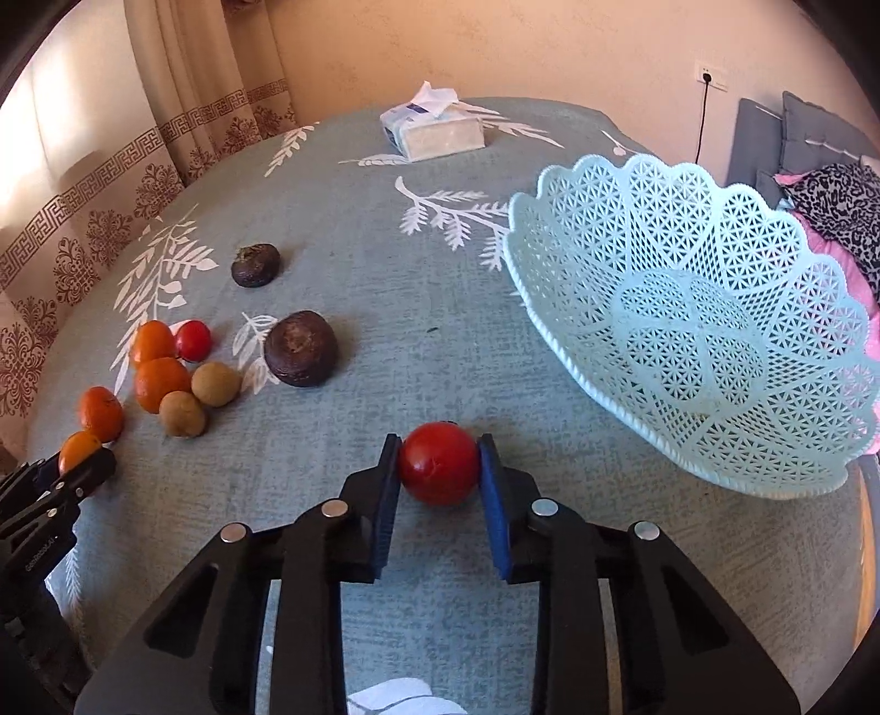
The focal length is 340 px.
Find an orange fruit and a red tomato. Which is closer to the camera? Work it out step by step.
Orange fruit: pixel (163, 375), depth ≈ 14.7 cm
Red tomato: pixel (438, 462), depth ≈ 10.2 cm
Compare the depths: 10.2 < 14.7
Closer to the camera: red tomato
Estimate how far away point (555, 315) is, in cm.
12.7
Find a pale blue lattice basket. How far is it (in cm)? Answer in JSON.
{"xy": [688, 306], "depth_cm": 15.2}
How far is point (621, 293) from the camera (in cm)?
16.9
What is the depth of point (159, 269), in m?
0.289
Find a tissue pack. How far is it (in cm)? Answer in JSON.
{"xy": [419, 132], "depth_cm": 29.5}
